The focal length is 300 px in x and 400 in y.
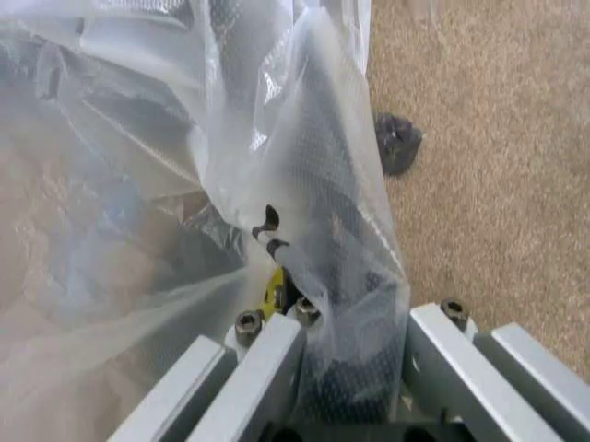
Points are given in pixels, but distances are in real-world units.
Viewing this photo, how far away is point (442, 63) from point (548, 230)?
195mm

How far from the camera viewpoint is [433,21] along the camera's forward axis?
15.95 inches

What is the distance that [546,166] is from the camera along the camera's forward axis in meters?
0.341

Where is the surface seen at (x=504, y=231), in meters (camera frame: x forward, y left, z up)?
(0.329, -0.236, -0.008)

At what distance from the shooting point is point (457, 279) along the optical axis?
0.323 metres

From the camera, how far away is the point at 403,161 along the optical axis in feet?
1.195

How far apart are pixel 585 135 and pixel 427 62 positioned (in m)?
0.189

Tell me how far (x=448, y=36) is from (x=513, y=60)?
8.3cm

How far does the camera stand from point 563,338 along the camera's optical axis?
0.298m

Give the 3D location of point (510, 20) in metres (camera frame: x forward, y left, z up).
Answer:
(0.390, -0.288, 0.200)

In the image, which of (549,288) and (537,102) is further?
(537,102)

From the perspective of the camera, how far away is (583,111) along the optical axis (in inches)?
13.78

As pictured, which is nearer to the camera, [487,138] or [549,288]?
[549,288]

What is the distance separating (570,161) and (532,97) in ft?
0.235

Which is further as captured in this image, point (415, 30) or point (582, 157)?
point (415, 30)

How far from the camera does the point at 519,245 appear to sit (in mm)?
324

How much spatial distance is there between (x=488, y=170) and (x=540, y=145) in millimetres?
66

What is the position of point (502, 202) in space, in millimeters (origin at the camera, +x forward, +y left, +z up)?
(337, -240, 17)

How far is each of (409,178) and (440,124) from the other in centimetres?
6.8

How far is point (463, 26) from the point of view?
0.398 m

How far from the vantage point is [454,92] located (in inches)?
14.88
